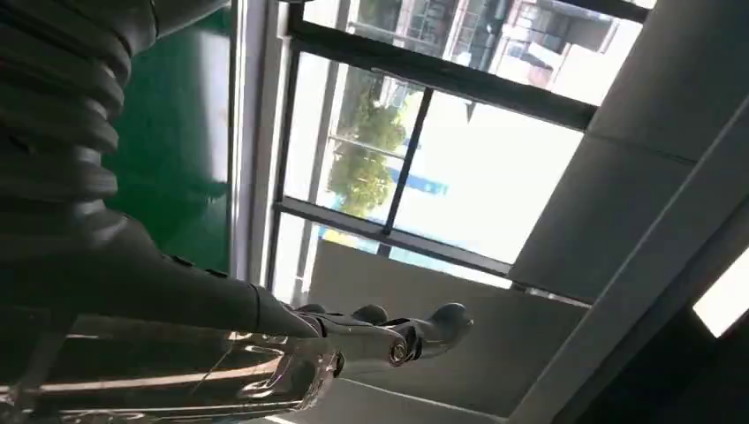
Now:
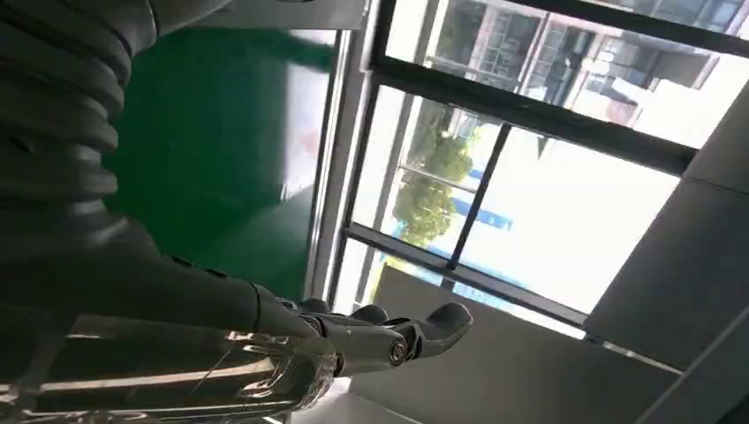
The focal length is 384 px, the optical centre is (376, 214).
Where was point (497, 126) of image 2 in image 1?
[421, 91]
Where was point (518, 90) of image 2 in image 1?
[444, 56]
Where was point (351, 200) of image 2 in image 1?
[280, 174]
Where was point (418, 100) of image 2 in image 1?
[343, 67]
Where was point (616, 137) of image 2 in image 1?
[530, 98]
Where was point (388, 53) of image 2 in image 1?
[306, 18]
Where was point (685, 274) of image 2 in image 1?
[593, 221]
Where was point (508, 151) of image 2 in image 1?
[434, 116]
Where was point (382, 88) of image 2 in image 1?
[302, 55]
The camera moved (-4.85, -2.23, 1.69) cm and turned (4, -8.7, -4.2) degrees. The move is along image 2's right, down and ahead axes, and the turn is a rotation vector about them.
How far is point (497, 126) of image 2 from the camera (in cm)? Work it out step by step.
In image 1: (421, 91)
Lens distortion: small
With the camera's turn undone = (421, 91) rotated by (-4, 8.7, 4.2) degrees = (488, 122)
Shift in x = 488 - 497 = -9 px, too small to triangulate
Depth: about 265.3 cm
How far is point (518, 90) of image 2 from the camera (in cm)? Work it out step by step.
In image 1: (444, 56)
Lens distortion: small
With the camera's turn undone = (444, 56) rotated by (-4, 8.7, 4.2) degrees = (514, 88)
Shift in x = 514 - 518 = -4 px, too small to triangulate
Depth: about 250.9 cm
